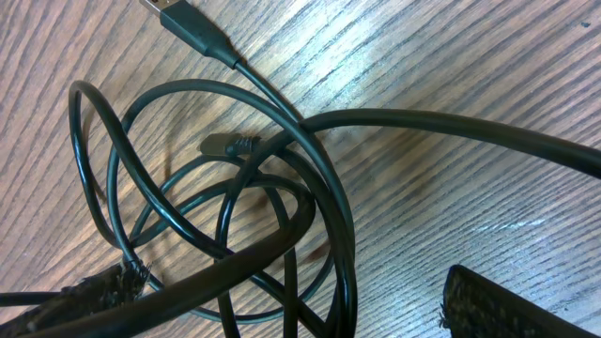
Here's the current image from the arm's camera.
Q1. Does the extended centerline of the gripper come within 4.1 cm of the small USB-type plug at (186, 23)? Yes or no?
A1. No

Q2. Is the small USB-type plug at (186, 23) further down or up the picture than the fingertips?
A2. Up

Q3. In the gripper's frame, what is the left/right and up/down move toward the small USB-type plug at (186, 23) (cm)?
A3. left: 5.0 and up: 7.4

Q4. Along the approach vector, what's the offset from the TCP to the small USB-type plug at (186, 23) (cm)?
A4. 7.7

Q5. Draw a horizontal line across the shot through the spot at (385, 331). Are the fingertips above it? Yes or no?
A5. Yes

